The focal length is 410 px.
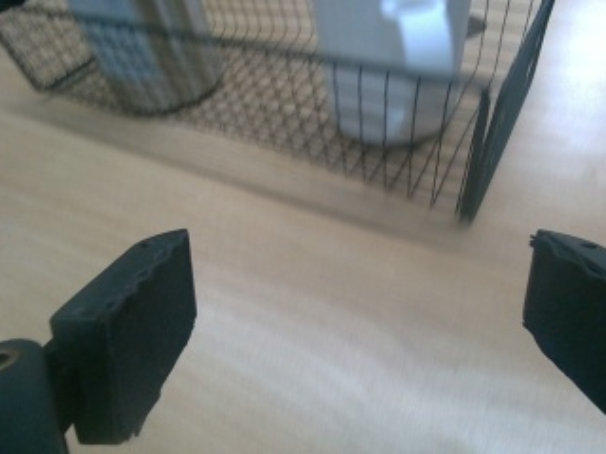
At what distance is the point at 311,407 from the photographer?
165mm

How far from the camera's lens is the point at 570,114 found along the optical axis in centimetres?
24.7

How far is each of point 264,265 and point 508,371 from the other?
12.1 cm

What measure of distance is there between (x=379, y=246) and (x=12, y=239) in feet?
0.720

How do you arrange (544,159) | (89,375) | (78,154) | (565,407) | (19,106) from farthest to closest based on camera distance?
1. (19,106)
2. (78,154)
3. (544,159)
4. (565,407)
5. (89,375)

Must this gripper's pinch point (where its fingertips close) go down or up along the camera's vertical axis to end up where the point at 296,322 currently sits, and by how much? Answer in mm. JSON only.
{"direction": "down", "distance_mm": 38}

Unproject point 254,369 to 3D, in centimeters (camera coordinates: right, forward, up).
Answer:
(-2.1, 17.9, -6.2)

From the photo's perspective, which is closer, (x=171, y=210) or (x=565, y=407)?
(x=565, y=407)

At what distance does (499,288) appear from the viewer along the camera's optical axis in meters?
0.183

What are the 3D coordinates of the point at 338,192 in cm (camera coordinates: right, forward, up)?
(2.0, 23.7, 2.0)

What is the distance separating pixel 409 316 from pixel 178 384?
0.105 meters

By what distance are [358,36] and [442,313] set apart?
140mm

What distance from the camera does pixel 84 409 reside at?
65 mm

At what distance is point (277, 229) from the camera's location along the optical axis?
22.7cm

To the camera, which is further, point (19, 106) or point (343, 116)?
point (19, 106)

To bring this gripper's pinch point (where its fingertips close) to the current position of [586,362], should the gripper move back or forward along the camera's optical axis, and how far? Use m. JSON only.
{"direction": "back", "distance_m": 0.037}

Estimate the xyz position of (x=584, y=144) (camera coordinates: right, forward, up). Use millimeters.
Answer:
(163, 229, 48)

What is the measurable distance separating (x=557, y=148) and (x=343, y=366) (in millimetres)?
177

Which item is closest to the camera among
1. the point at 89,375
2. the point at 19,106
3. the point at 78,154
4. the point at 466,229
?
the point at 89,375

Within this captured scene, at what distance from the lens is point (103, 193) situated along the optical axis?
0.270m

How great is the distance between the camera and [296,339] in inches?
7.27

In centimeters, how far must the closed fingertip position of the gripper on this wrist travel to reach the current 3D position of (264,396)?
9.2

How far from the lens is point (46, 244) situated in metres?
0.248

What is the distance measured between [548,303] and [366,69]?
5.97 inches

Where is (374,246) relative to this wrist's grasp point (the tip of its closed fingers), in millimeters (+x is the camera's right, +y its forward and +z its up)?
(22, 97, -4)

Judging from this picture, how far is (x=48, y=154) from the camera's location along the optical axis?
0.309 metres

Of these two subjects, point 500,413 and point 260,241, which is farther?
point 260,241
